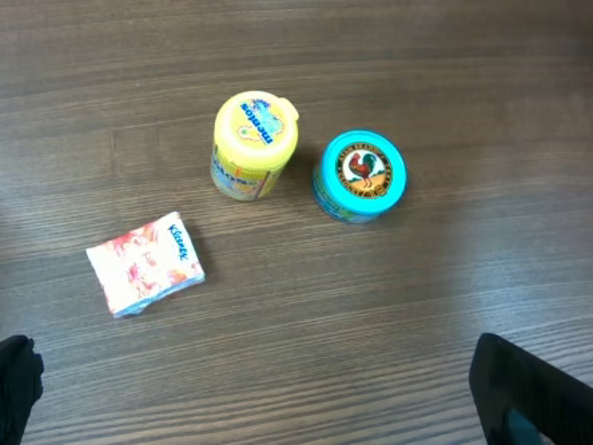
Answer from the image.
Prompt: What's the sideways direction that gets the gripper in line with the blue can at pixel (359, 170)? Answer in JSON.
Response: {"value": "right"}

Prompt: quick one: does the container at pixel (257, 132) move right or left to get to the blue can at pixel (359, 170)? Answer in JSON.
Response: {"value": "right"}

